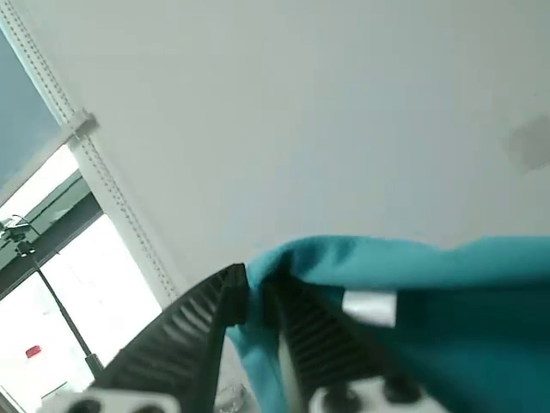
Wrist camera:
**the camera and pixel (113, 12) less than 47 cm apart? Yes or no?**
No.

**Which one's nearer, pixel (392, 376) or pixel (182, 132)?**
Pixel (392, 376), it seems.

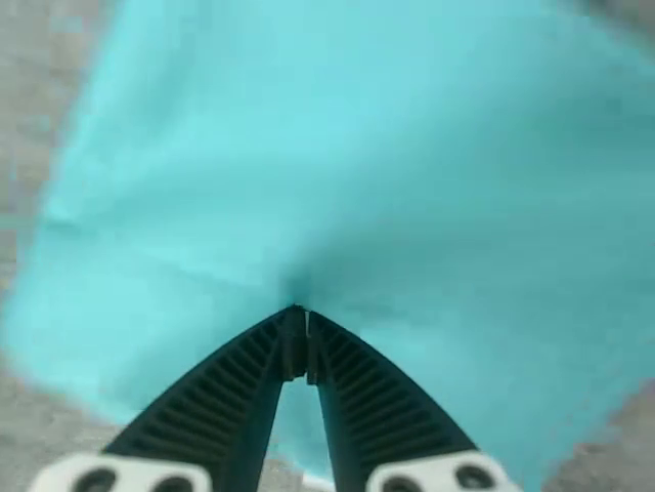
**the camera and the teal shirt located at (368, 154) less than 21 cm apart? Yes or no?**
Yes.

**Which one's nearer, pixel (150, 198) or pixel (230, 436)?**
Pixel (230, 436), it seems.

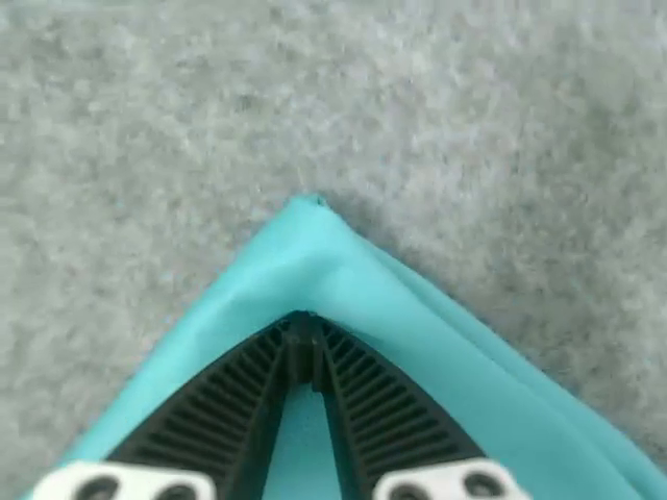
**the camera and the teal shirt located at (314, 261) less than 23 cm apart? Yes or no?**
Yes.

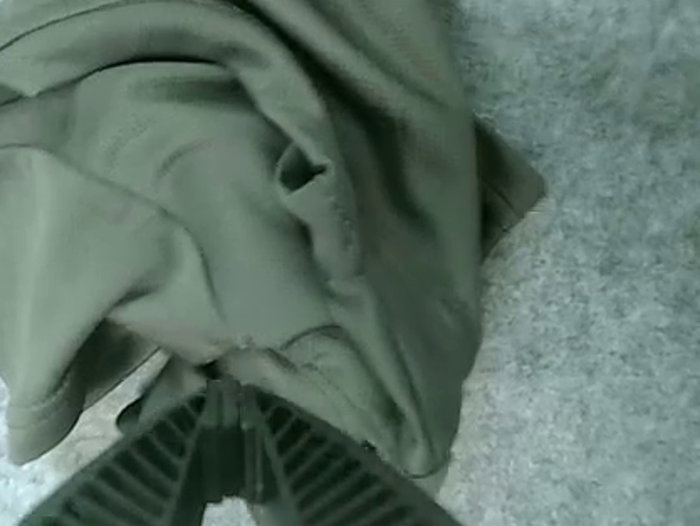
**the camera and the crumpled olive shirt located at (219, 189) less than 13 cm apart? Yes or no?**
No.

